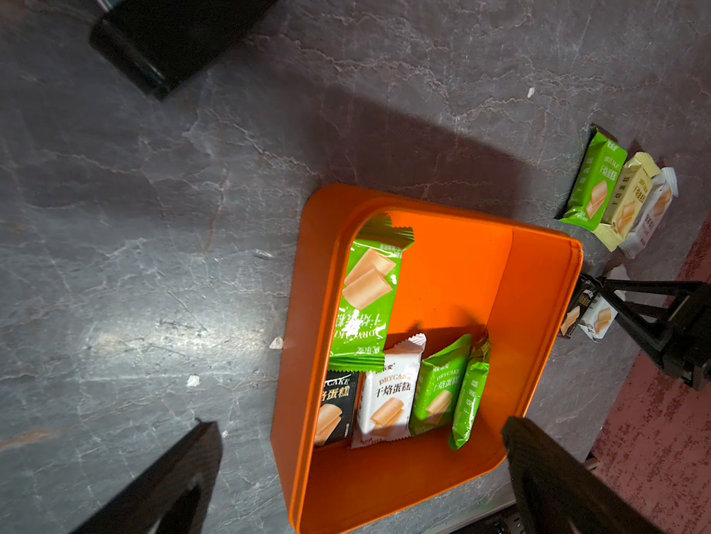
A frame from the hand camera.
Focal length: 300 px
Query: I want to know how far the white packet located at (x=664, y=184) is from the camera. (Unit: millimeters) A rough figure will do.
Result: Maybe 322 millimeters.
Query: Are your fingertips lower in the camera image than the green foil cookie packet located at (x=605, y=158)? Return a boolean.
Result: True.
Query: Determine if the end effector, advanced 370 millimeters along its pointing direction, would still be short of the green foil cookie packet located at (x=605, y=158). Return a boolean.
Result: False
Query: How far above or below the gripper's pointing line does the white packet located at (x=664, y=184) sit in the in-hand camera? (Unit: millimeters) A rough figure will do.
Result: I'd say 15 millimeters up.
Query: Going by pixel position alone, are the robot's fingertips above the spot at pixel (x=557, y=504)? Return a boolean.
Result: True.
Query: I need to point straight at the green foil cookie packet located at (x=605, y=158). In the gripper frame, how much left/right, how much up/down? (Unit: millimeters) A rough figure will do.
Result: Go 210 millimeters right and 48 millimeters up.
